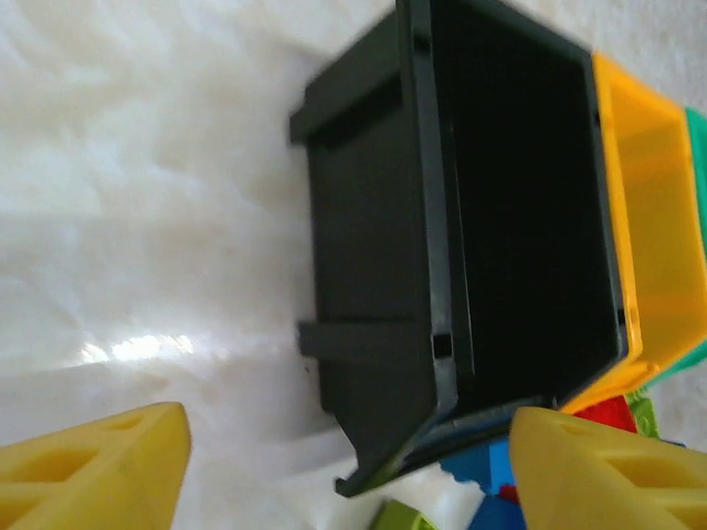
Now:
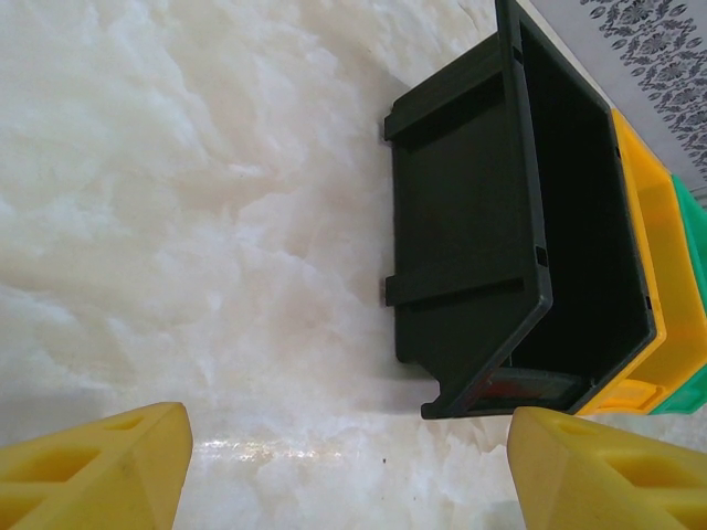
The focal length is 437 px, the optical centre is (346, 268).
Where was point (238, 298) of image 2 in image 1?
[100, 227]
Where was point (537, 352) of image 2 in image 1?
[489, 238]
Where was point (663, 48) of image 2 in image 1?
out of view
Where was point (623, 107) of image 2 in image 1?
out of view
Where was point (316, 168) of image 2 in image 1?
[187, 59]
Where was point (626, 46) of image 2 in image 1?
out of view
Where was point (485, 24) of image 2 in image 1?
out of view
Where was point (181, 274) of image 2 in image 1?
[20, 210]
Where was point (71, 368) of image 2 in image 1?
out of view
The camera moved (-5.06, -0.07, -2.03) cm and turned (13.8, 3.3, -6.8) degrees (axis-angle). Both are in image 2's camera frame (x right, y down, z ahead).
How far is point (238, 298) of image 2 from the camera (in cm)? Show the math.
Same point in image 1: (100, 227)
Lens distortion: small
With the camera's turn undone = (100, 227) rotated by (-13.8, -3.3, 6.8) degrees = (67, 301)
Parallax in x = 67 - 238 = -171 px
Pixels from centre = 67 - 346 = -279 px
Depth = (focal length * move right - pixels from centre * move ahead) / parallax = (437 * (-5.06) - (-279) * (-2.03)) / (-171) = (-2211.22 - 566.37) / (-171) = -2777.59 / (-171) = 16.2 cm
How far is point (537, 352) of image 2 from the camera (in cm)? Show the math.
Same point in image 1: (489, 238)
Lens distortion: small
With the camera's turn undone = (489, 238) rotated by (-13.8, -3.3, 6.8) degrees = (460, 359)
Parallax in x = 460 - 537 = -77 px
Pixels from centre = 460 - 346 = 114 px
Depth = (focal length * move right - pixels from centre * move ahead) / parallax = (437 * (-5.06) - 114 * (-2.03)) / (-77) = (-2211.22 - (-231.42)) / (-77) = -1979.8 / (-77) = 25.7 cm
